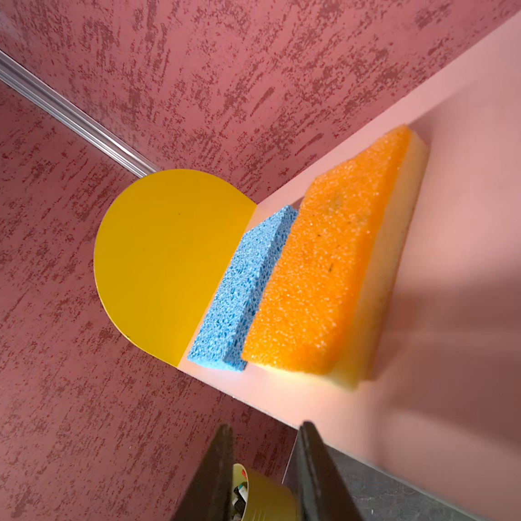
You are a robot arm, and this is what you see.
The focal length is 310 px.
Input: Which sits closer to the frame's right border: the blue sponge seen at (x=216, y=351) or the yellow sponge seen at (x=316, y=329)?
Output: the yellow sponge
Input: Viewed from the camera, which direction does the blue sponge seen at (x=216, y=351) move if it trades places with the yellow sponge seen at (x=316, y=329): left or right?
Output: right
